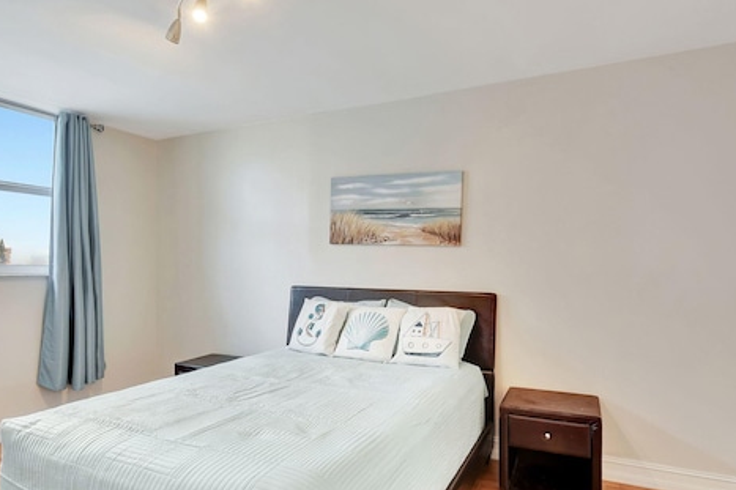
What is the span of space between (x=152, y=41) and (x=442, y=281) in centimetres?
228

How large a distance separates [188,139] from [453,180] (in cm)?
261

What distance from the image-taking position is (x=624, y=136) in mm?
2800

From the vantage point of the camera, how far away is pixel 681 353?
2647mm

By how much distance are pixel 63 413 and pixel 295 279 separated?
2.13 metres

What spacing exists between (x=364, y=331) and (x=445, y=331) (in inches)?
20.7

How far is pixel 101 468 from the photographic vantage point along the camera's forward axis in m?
1.44

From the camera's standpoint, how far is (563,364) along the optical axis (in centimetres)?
290

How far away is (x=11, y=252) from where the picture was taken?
134 inches

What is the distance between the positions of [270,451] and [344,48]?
6.82 ft

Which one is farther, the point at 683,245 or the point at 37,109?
the point at 37,109

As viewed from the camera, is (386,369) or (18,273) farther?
(18,273)

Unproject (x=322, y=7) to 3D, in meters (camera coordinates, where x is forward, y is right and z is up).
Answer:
(2.16, -0.21, 1.10)

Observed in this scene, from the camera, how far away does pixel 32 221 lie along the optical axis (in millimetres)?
3546

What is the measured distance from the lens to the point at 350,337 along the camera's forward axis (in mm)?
3083

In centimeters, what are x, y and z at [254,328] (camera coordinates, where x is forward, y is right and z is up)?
(396, -98, -72)

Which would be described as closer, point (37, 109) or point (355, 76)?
point (355, 76)

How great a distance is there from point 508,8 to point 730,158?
1.50 meters

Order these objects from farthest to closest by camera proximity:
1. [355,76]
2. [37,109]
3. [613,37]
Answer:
[37,109] → [355,76] → [613,37]

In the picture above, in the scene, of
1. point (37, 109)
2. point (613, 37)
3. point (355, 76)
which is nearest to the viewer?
point (613, 37)

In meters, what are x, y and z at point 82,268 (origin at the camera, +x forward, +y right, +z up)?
(3.64, -2.27, -0.19)

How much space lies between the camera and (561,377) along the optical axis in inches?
114

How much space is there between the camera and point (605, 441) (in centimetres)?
278
